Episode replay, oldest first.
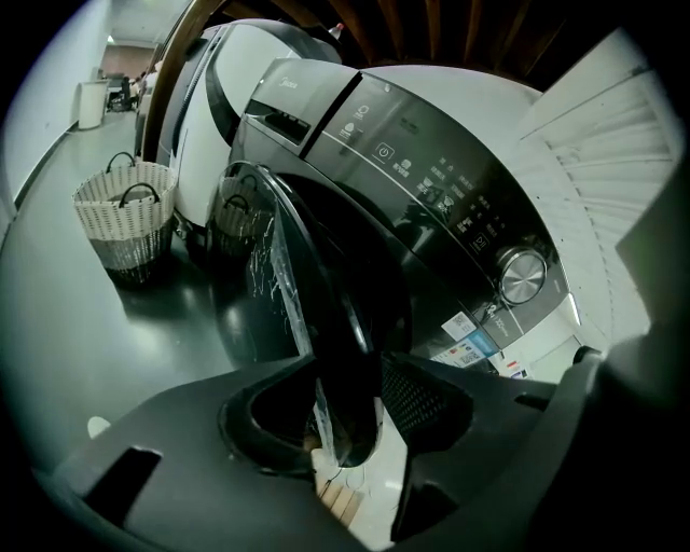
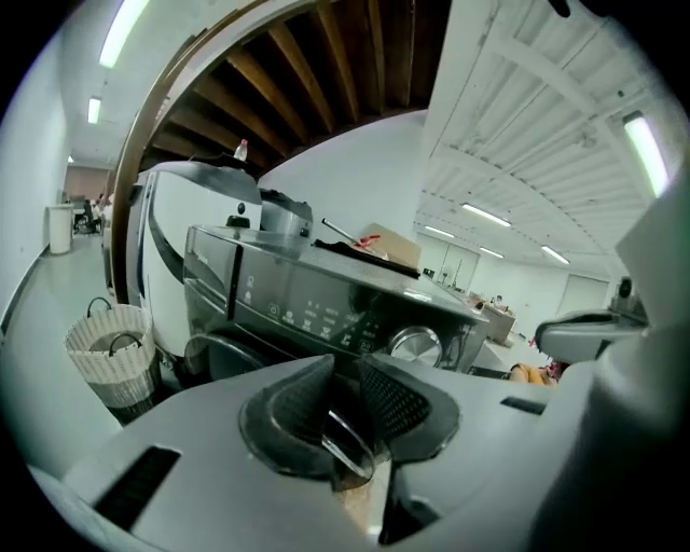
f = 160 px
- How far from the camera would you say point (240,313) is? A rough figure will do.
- 24 cm
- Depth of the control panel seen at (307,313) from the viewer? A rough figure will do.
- 21 cm
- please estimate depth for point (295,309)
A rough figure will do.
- 21 cm
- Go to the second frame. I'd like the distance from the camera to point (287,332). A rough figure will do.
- 22 cm
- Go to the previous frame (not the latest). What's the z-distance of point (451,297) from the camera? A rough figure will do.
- 17 cm
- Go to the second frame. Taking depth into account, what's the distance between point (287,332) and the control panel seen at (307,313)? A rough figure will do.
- 5 cm
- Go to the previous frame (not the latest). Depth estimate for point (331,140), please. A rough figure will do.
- 16 cm
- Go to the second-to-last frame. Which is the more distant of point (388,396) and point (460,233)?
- Point (460,233)
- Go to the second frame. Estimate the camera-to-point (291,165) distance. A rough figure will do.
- 154 cm
